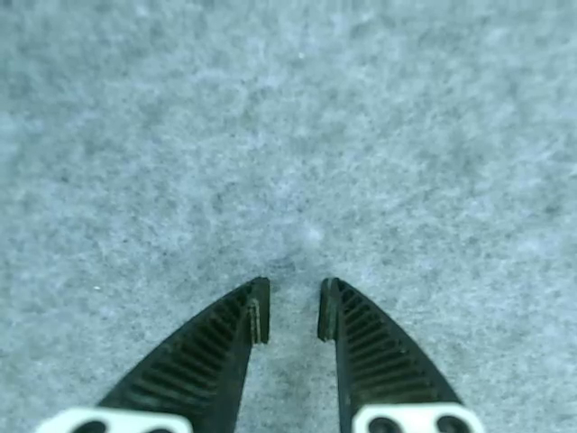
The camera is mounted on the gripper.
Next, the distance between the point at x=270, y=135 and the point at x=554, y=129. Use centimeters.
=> about 7.1 centimetres
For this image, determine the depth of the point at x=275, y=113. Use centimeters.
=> about 10.1 centimetres
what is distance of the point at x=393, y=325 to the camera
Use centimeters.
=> about 10.2 centimetres
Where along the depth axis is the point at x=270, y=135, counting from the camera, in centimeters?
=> about 10.3 centimetres
